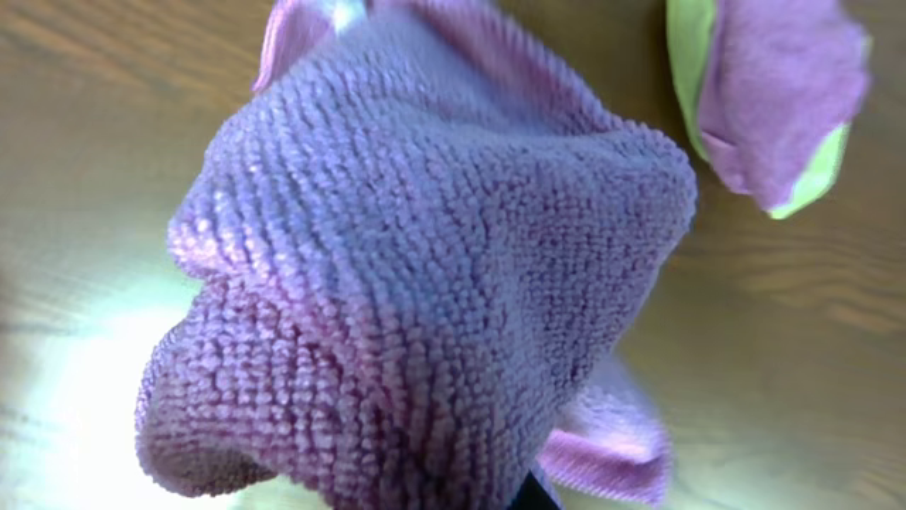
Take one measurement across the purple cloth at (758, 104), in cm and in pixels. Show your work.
Physical size: about 12.4 cm
Edge pixels: (700, 104), (859, 104)
Size in the image = 859 - 700 = 159 px
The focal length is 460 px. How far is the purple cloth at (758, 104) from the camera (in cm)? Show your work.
Distance from the camera = focal length * physical size / size in the image = 460 * 12.4 / 159 = 35.9 cm
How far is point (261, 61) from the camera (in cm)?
34.3
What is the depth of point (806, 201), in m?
0.44
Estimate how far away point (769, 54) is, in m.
0.35
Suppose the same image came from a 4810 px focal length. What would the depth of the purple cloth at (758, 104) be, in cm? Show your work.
Distance from the camera = focal length * physical size / size in the image = 4810 * 12.4 / 159 = 375.1 cm
